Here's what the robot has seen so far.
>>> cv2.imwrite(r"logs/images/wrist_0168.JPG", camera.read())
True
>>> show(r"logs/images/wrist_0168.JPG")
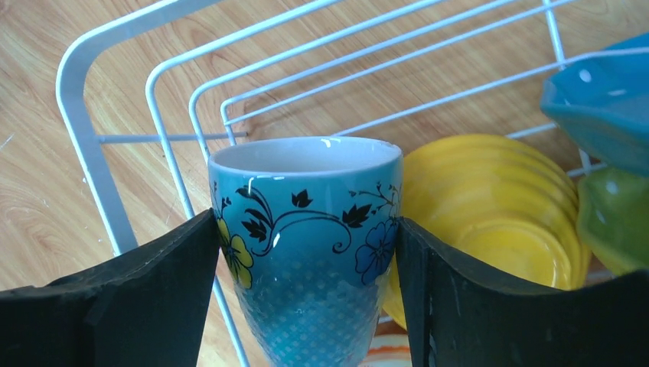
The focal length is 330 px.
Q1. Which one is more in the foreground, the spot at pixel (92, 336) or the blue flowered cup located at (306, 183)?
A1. the spot at pixel (92, 336)

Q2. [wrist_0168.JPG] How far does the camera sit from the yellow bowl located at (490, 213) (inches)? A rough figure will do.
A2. 6 inches

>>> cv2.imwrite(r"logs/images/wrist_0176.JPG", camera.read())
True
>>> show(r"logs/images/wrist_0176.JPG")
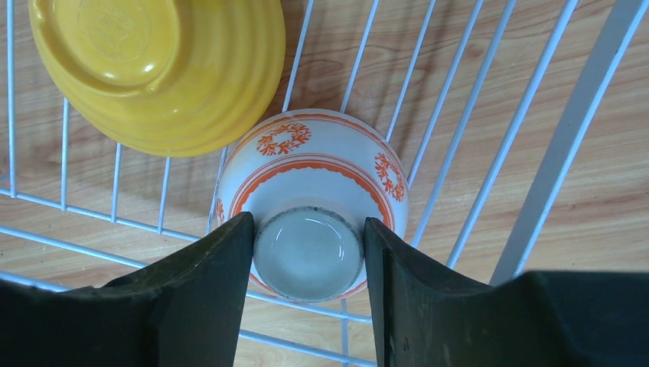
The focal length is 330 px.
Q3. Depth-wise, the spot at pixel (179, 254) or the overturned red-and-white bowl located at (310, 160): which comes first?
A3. the spot at pixel (179, 254)

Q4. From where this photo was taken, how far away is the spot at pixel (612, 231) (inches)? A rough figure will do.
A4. 9 inches

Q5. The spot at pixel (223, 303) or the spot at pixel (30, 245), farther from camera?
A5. the spot at pixel (30, 245)

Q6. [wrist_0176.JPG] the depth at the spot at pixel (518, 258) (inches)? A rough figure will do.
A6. 4 inches

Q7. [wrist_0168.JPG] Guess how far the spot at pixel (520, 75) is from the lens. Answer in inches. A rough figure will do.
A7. 7 inches

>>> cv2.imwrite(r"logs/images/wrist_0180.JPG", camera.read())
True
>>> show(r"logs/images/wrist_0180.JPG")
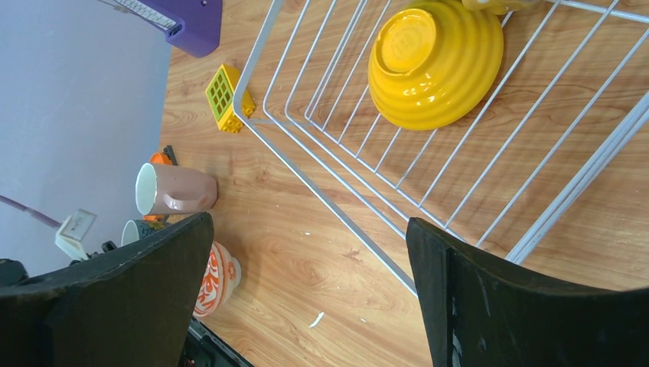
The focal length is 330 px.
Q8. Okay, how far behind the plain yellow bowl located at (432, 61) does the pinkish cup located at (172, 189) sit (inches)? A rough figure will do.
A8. 10 inches

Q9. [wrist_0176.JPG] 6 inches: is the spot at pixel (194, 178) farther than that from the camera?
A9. yes

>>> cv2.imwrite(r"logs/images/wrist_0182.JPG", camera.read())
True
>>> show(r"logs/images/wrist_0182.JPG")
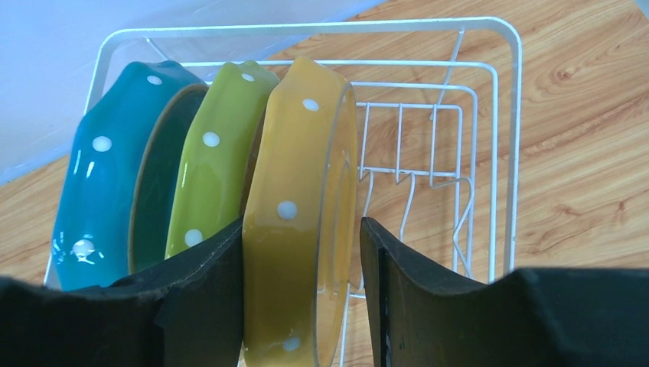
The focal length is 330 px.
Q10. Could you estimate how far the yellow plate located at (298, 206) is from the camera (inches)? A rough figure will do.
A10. 5 inches

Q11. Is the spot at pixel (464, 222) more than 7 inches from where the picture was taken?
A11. yes

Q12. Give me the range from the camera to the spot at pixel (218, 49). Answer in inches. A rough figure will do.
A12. 13 inches

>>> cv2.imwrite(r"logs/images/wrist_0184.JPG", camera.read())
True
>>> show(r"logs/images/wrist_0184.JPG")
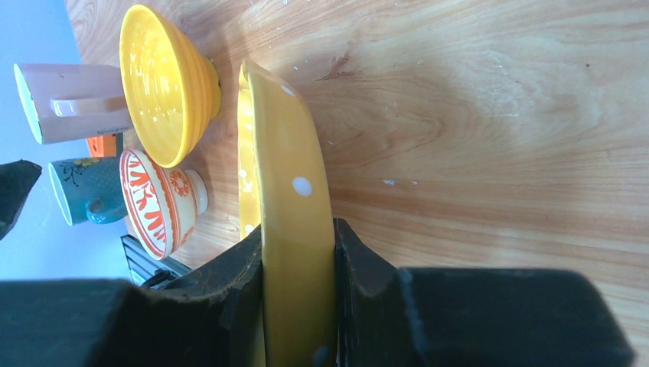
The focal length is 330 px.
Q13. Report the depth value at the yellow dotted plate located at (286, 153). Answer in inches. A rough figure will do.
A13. 4 inches

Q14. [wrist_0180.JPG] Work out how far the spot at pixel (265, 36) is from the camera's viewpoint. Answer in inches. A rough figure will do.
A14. 13 inches

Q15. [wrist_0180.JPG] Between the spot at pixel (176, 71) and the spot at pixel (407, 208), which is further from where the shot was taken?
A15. the spot at pixel (176, 71)

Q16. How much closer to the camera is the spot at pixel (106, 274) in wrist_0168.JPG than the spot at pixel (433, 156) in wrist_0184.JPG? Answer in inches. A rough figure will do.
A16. 3 inches

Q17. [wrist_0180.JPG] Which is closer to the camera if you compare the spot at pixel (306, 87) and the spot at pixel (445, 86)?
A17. the spot at pixel (445, 86)

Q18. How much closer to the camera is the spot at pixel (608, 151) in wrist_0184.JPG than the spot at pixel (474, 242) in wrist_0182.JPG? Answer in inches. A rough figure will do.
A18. 7 inches

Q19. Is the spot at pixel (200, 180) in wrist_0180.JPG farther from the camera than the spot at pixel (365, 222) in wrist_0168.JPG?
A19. yes

